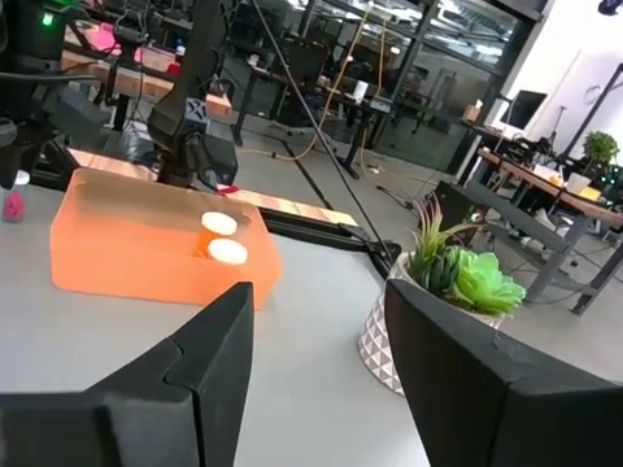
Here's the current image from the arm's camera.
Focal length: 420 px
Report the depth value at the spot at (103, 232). approx. 534 mm
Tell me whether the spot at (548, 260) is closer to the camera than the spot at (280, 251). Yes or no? no
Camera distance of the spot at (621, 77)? approx. 3483 mm
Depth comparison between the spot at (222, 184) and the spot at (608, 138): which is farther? the spot at (608, 138)
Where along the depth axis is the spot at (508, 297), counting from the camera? approx. 440 mm
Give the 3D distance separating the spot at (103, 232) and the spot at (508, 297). approx. 484 mm
